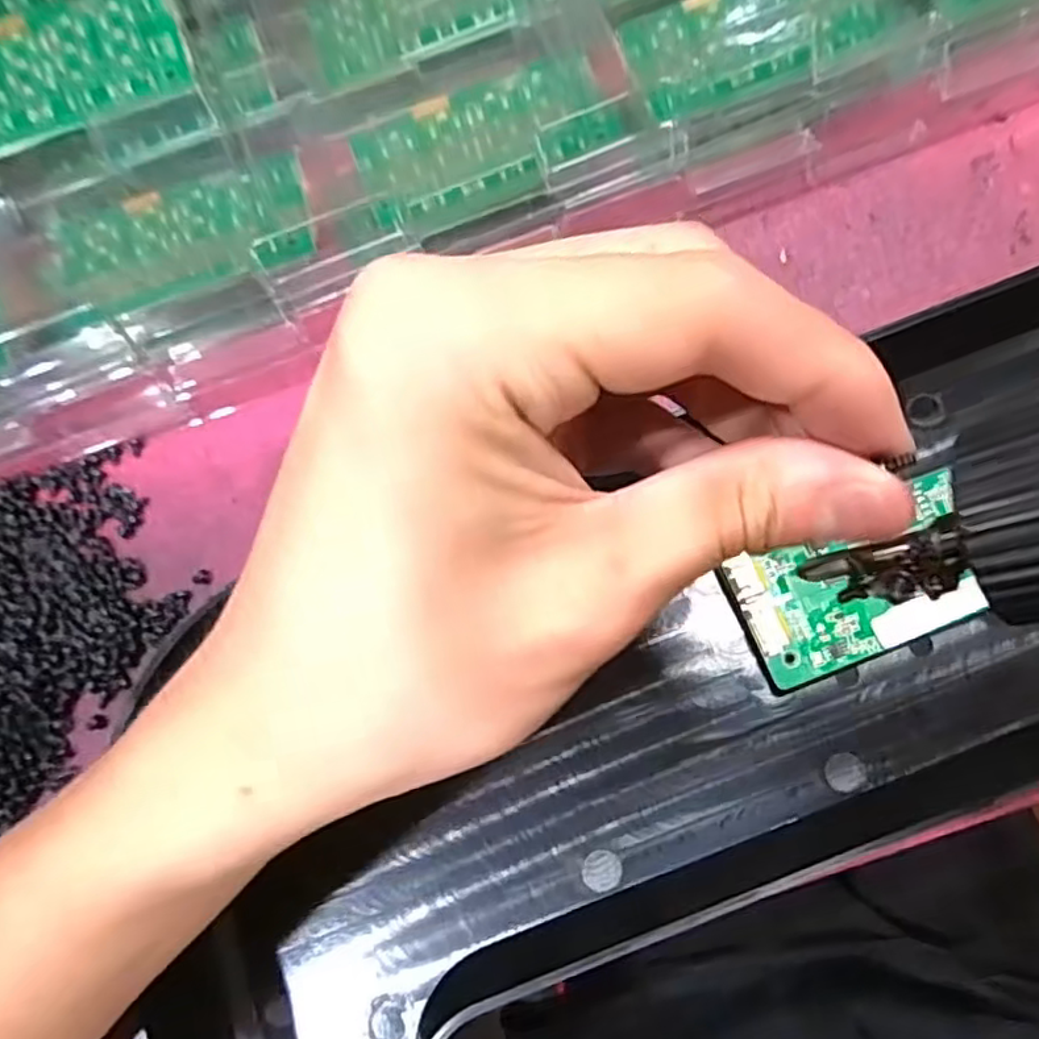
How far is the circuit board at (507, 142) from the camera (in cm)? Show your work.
Opposite edges: (376, 200), (612, 99)
Real span ≈ 9.5 cm
Span in pixels = √((612 - 376)² + (200 - 99)²) = 257 px
Focal length ≈ 770 px
Distance from the camera = focal length × real span / span in pixels = 770 × 9.5 / 257 = 28.5 cm
